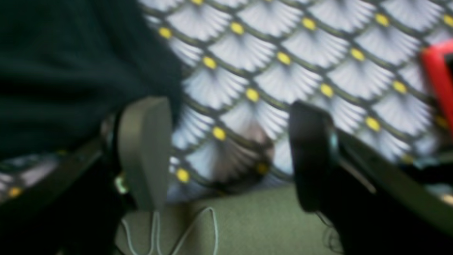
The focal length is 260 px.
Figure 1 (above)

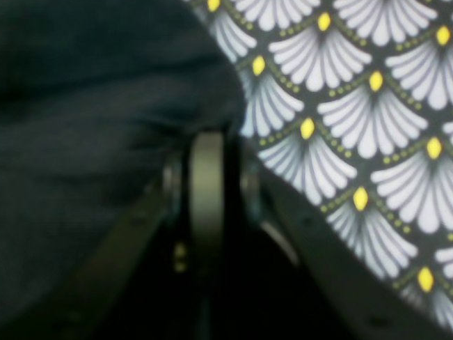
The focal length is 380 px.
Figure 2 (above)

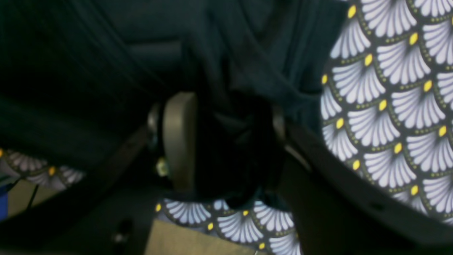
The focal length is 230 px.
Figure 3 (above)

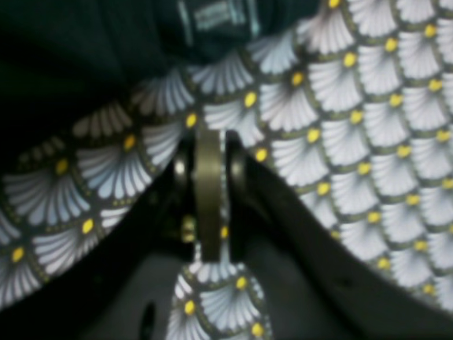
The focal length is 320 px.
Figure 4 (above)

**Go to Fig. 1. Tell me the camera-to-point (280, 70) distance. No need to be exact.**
140 mm.

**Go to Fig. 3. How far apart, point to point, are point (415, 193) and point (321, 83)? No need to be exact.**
97 mm.

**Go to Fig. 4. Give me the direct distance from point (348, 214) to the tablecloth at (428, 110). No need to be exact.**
74 mm.

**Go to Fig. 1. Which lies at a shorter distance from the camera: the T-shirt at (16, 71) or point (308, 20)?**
The T-shirt at (16, 71).

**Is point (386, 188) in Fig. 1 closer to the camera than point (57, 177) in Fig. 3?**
Yes.

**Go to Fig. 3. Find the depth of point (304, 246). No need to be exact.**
82 mm.

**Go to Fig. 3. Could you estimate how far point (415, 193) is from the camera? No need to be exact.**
152 mm.

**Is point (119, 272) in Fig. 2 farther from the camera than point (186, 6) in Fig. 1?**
No.

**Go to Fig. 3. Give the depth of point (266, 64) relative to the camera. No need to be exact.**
118 mm.

